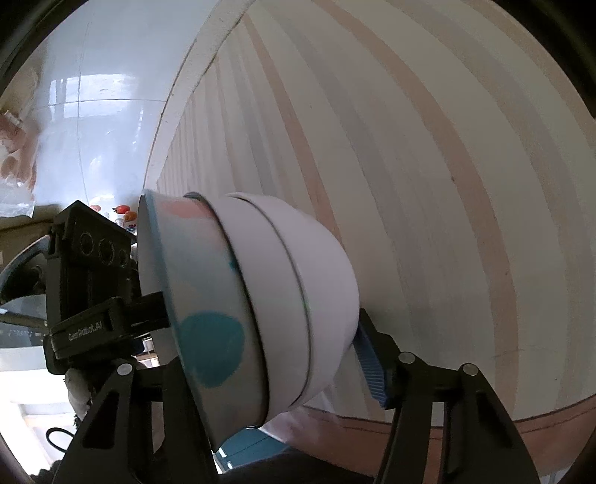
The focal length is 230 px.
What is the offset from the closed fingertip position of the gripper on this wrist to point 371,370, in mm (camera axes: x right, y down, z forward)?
(29, 11, -48)

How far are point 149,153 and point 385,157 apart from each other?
1.780ft

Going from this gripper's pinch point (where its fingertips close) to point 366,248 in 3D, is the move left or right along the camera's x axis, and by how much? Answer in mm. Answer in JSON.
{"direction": "right", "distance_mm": 36}

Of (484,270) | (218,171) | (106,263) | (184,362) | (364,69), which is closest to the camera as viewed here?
(184,362)

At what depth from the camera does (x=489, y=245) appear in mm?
72

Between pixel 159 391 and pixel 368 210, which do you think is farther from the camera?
pixel 368 210

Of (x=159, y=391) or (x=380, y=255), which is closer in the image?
(x=159, y=391)

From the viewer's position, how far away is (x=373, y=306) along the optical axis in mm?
119

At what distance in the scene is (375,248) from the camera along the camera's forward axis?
115mm

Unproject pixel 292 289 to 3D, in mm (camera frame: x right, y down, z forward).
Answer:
(-2, 12, 75)

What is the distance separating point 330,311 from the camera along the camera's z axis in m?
0.084

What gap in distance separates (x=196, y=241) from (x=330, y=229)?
0.088m

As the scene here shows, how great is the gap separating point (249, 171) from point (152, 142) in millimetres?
392

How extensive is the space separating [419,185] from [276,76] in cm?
15.4

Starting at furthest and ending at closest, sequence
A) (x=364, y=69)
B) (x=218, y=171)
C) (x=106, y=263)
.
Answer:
1. (x=218, y=171)
2. (x=106, y=263)
3. (x=364, y=69)

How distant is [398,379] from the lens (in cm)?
6.8

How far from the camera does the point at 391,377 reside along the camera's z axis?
67 millimetres

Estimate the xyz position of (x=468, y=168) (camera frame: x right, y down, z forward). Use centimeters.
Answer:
(7.4, -3.7, 7.5)

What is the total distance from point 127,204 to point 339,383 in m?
0.759

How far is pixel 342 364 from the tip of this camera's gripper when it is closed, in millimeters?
49

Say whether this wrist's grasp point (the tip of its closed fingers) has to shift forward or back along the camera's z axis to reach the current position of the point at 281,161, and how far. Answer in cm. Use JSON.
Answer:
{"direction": "forward", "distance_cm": 3.2}

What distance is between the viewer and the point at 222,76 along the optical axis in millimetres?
229

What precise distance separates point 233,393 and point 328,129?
0.143 metres

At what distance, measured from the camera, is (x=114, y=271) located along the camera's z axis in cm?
15.4

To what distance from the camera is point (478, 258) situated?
0.251ft

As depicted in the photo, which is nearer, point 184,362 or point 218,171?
point 184,362

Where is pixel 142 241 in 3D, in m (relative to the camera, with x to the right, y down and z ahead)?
(-0.102, -0.007, 0.127)
